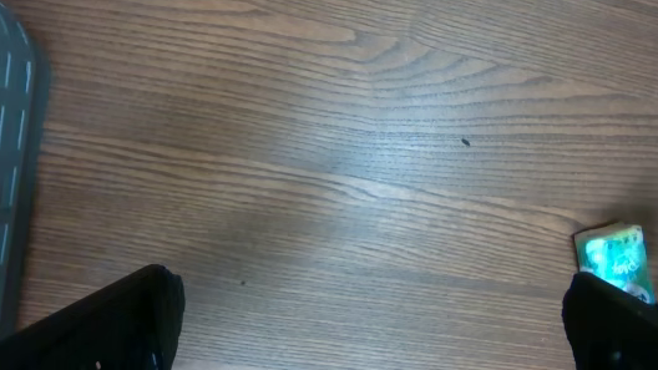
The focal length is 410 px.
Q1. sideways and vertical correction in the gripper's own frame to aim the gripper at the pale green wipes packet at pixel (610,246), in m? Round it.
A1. right: 0.21 m, down: 0.16 m

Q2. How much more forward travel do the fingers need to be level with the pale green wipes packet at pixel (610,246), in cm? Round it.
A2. around 20 cm

